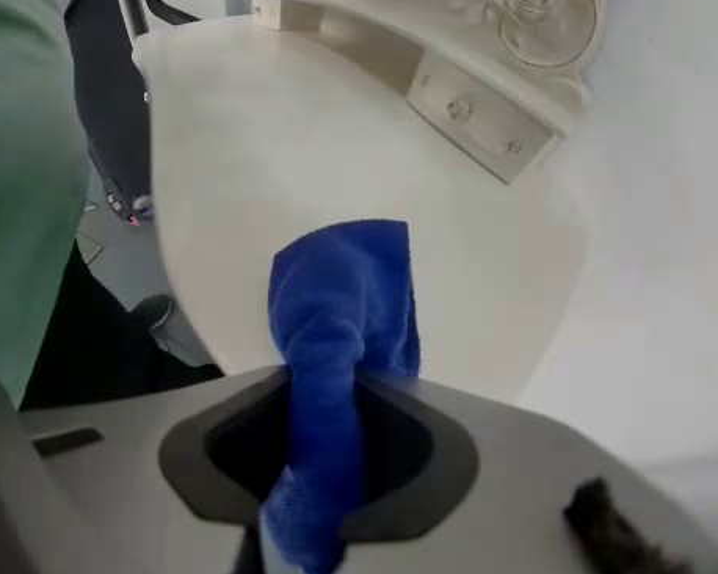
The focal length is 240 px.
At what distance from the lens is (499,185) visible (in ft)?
0.76

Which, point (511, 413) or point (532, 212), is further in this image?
point (532, 212)

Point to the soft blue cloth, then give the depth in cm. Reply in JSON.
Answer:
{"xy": [342, 319], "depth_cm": 10.2}

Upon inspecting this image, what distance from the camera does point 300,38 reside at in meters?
0.31

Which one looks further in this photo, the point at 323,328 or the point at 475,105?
the point at 475,105

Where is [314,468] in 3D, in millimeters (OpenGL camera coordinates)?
(-16, -74, -86)

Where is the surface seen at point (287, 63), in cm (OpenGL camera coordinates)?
(-9.9, 34.3, -25.7)

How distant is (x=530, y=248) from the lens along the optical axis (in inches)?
8.01

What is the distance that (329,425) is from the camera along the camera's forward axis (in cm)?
8.8

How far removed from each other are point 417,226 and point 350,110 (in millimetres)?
173

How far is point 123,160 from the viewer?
1.810 feet

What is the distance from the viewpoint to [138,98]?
42.4 cm

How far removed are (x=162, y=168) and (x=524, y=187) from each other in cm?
37.1

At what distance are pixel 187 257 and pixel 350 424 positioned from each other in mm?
125

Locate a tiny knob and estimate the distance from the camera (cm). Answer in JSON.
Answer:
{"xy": [460, 108], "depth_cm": 21.0}

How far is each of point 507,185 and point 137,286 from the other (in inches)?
49.49

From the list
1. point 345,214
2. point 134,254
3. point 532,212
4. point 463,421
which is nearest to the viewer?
point 463,421

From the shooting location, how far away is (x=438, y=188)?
0.20m

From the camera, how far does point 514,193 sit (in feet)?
0.76
